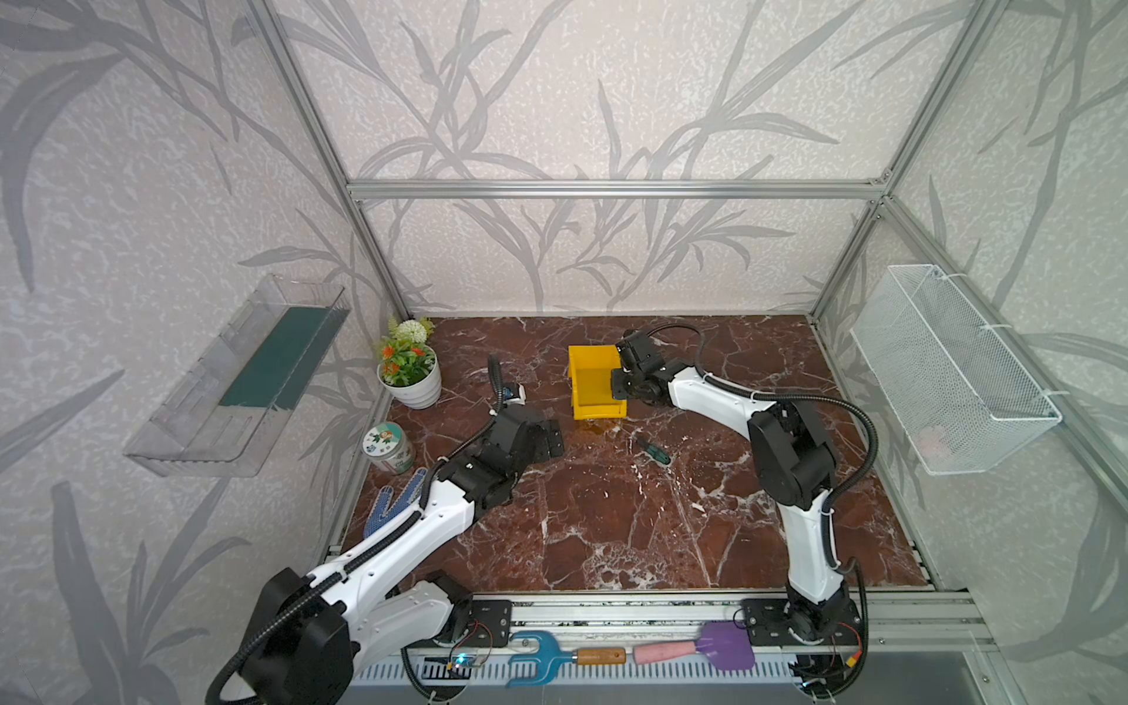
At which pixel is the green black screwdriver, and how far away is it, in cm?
(660, 452), 94.3 cm
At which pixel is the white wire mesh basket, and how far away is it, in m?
(981, 415), 0.616 m
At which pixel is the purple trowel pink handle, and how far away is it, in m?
(727, 645), 0.728 m
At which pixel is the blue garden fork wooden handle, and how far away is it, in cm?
(549, 658), 70.2 cm
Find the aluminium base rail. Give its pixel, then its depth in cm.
(556, 632), 75.3 cm
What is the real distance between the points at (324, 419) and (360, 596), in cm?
61.2
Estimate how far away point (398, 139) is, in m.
0.90
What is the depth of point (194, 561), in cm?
62.3
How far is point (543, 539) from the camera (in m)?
0.85
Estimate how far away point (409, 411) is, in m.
1.03
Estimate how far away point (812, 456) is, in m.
0.56
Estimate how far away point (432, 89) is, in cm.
82.7
